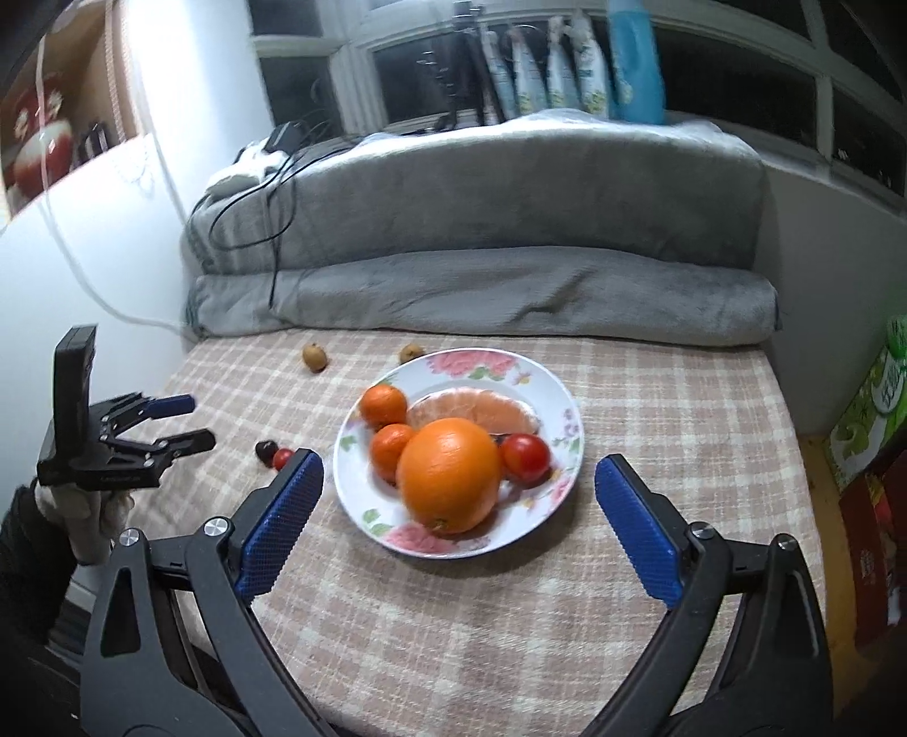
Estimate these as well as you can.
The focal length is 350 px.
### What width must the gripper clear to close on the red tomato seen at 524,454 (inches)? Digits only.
1.3

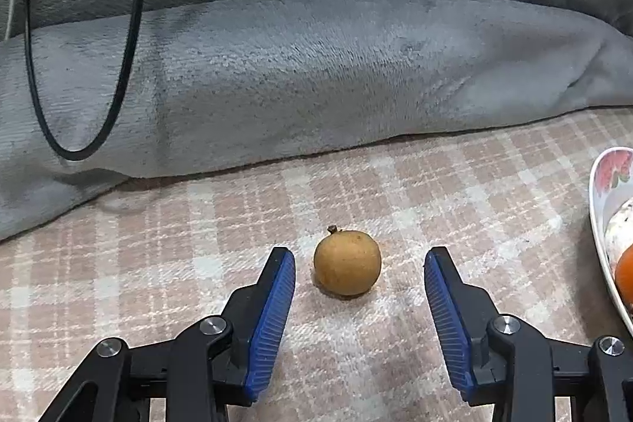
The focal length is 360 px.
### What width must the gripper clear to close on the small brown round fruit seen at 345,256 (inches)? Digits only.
1.0

